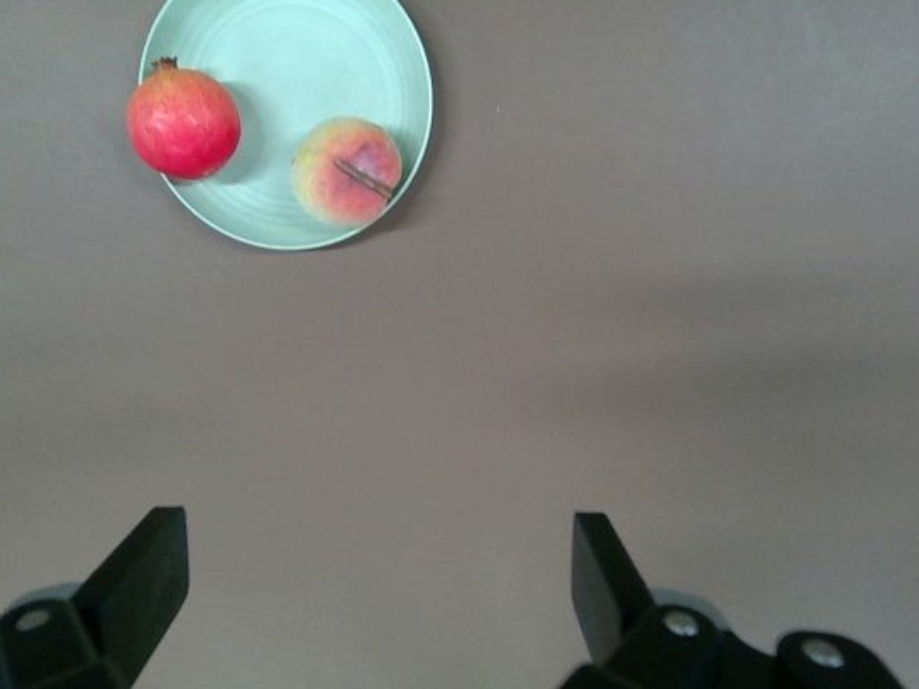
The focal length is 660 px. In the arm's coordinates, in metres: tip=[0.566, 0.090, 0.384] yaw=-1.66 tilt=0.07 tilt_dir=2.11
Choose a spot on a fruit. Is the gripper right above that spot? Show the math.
Fruit: at (347, 165)
Spot straight below the gripper: (436, 285)
Error right in the picture ~ -0.061 m
Error up in the picture ~ 0.097 m
Picture right, in the arm's axes = (cos(yaw), sin(yaw)) = (cos(-1.66), sin(-1.66)) = (-0.089, -0.996)
Picture up, in the arm's axes = (-sin(yaw), cos(yaw)) = (0.996, -0.089)
Move = error right * picture right + error up * picture up = -0.061 * (-0.089, -0.996) + 0.097 * (0.996, -0.089) = (0.102, 0.052) m
New position = tip + move = (0.566, 0.090) + (0.102, 0.052) = (0.668, 0.142) m
Length of the move = sqrt(0.102**2 + 0.052**2) = 0.114 m
Lined up (within 0.02 m)? 0.114 >= 0.02, so no
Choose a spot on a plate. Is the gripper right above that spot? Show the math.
Plate: at (291, 24)
Spot straight below the gripper: (436, 285)
Error right in the picture ~ -0.111 m
Error up in the picture ~ 0.208 m
Picture right, in the arm's axes = (cos(yaw), sin(yaw)) = (cos(-1.66), sin(-1.66)) = (-0.089, -0.996)
Picture up, in the arm's axes = (-sin(yaw), cos(yaw)) = (0.996, -0.089)
Move = error right * picture right + error up * picture up = -0.111 * (-0.089, -0.996) + 0.208 * (0.996, -0.089) = (0.217, 0.092) m
New position = tip + move = (0.566, 0.090) + (0.217, 0.092) = (0.783, 0.182) m
Length of the move = sqrt(0.217**2 + 0.092**2) = 0.236 m
Lined up (within 0.02 m)? 0.236 >= 0.02, so no
